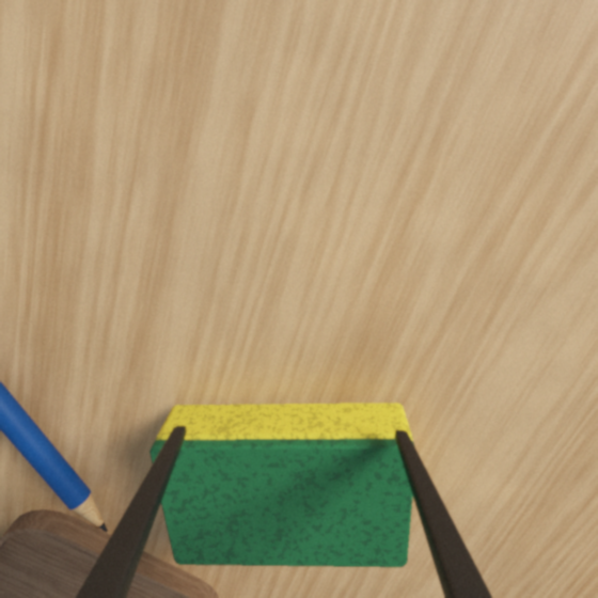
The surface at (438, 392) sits 0.195 meters from the camera.
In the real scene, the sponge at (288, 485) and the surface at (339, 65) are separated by 0.169 meters, point to point.
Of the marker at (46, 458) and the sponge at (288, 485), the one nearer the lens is the sponge.
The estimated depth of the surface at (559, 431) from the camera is 0.201 meters.
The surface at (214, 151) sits 0.158 meters from the camera.
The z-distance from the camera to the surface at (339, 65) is 0.146 meters.
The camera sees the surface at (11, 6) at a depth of 0.143 meters.
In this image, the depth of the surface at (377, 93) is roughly 0.149 meters.
